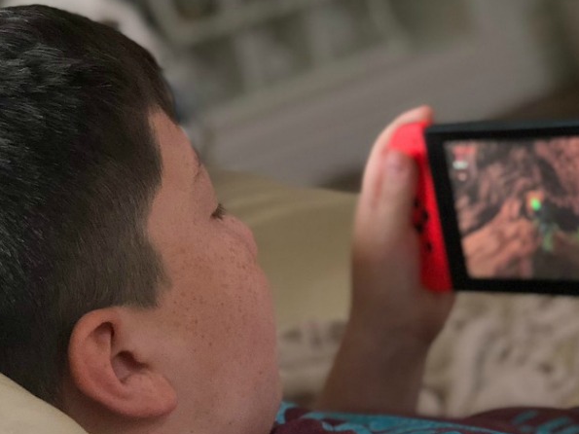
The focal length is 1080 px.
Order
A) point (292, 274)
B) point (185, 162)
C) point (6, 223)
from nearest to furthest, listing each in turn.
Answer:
1. point (6, 223)
2. point (185, 162)
3. point (292, 274)

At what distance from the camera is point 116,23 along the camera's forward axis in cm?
148

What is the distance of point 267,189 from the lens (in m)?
1.38

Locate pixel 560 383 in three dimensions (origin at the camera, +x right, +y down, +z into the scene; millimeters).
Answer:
(252, 155, 993)

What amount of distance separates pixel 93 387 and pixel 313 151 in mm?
2389

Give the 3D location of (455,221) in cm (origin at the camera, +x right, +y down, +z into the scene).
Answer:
(13, 0, 84)

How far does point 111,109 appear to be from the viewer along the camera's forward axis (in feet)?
1.81

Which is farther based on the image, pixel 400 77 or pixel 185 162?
pixel 400 77

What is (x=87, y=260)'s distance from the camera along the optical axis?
21.0 inches

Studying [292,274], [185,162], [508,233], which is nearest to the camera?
[185,162]

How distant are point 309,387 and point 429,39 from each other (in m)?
2.28

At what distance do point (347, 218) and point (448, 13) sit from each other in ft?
6.54

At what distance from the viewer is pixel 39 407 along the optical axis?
437mm

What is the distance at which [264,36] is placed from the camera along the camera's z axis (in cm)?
299

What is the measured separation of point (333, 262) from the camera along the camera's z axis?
1.17 meters

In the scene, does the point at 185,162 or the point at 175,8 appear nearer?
the point at 185,162

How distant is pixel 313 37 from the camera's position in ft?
9.63

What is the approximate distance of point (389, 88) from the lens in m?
2.96

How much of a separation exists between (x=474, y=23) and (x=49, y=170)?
2.66 metres

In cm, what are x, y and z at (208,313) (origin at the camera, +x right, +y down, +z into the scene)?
(-4, 5, 59)

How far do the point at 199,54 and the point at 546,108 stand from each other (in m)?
0.98

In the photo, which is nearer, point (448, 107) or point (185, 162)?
point (185, 162)

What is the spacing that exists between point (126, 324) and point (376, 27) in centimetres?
260
